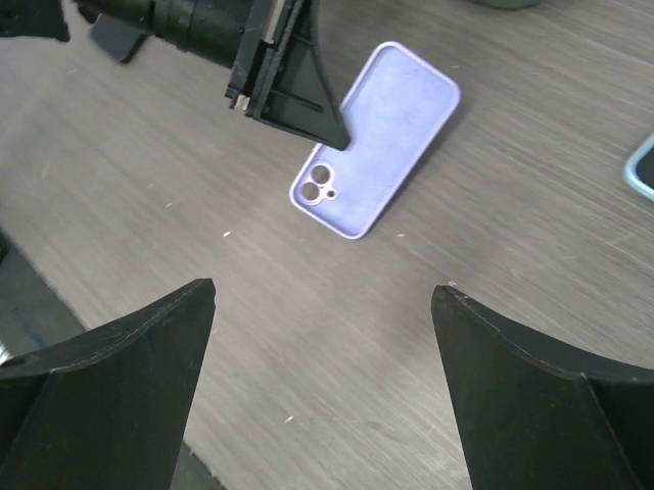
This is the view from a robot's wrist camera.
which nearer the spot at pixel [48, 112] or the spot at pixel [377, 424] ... The spot at pixel [377, 424]
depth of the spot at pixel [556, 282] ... 0.30 metres
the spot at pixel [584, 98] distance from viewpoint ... 0.31 metres
